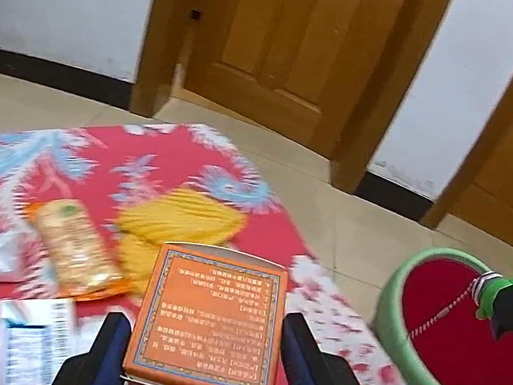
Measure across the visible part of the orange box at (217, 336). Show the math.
Real size ~ 4.2 cm
Edges: (137, 317), (278, 351)
Size in the image = sqrt((278 - 137)**2 + (351 - 317)**2) = 145 px
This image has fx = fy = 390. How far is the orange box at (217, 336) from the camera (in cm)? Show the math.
Distance from the camera = focal length * real size / size in the image = 390 * 4.2 / 145 = 11.3 cm
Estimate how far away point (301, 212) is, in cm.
134.9
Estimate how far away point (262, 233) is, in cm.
36.8
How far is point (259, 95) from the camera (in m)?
1.653
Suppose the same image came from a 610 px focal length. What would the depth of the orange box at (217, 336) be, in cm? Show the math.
Distance from the camera = focal length * real size / size in the image = 610 * 4.2 / 145 = 17.7 cm
